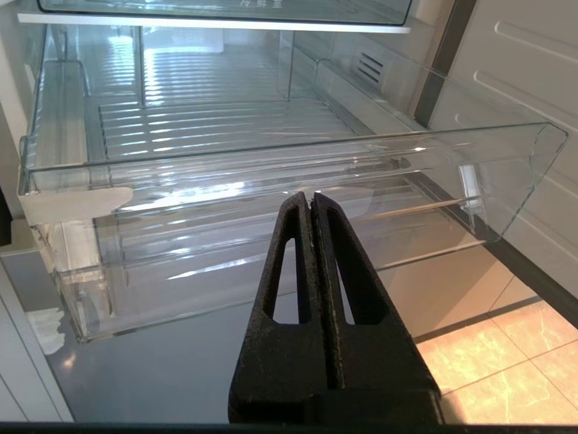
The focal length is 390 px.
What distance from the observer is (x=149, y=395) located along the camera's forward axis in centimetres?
68.6

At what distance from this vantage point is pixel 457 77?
0.454 metres

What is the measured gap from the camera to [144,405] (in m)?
0.700

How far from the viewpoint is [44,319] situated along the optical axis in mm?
495

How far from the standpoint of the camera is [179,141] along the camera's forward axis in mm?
503

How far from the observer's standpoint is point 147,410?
70.8cm

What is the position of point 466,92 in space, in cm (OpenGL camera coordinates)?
(19.8, 13.9, -43.6)

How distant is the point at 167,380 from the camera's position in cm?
67.6

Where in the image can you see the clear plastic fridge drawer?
(276, 175)

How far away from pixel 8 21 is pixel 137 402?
2.019ft

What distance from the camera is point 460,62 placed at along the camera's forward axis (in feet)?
1.471

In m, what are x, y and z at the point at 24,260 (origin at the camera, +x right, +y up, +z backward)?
(-0.302, -0.050, -0.429)
